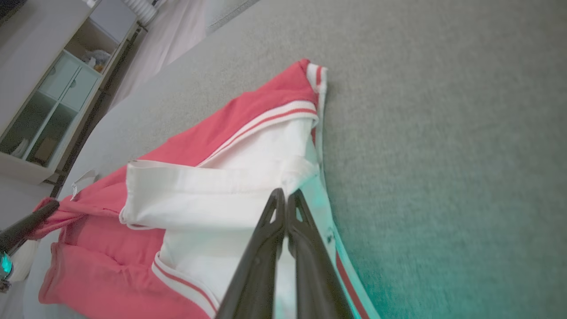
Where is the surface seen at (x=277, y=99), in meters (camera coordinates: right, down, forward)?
(-0.005, -0.054, 0.150)

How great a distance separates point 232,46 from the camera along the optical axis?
0.850 feet

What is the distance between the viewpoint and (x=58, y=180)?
174.5 centimetres

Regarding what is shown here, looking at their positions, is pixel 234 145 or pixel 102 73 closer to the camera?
pixel 234 145

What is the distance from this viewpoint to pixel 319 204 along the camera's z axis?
11.8 cm

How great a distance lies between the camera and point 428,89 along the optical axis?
0.398ft

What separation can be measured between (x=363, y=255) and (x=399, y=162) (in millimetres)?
53

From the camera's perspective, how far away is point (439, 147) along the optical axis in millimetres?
110

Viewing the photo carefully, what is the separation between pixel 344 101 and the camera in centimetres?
14.5

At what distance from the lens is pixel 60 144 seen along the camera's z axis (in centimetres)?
167.4

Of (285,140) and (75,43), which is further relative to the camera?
(75,43)

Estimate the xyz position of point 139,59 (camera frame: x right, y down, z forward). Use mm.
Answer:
(-1435, -1177, 2120)

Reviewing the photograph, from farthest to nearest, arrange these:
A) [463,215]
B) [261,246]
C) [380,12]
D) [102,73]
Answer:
[102,73] → [380,12] → [463,215] → [261,246]

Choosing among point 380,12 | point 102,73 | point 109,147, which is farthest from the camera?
point 102,73

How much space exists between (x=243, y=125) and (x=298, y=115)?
0.141ft

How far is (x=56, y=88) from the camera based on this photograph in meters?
1.604

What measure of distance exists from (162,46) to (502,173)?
239.6cm

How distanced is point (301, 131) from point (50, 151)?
2.400 metres

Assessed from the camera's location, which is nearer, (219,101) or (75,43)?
(219,101)

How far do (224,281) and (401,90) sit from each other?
15.9 centimetres

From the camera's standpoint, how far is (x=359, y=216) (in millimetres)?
119

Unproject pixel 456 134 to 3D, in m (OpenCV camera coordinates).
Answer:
(0.086, -0.022, 0.107)
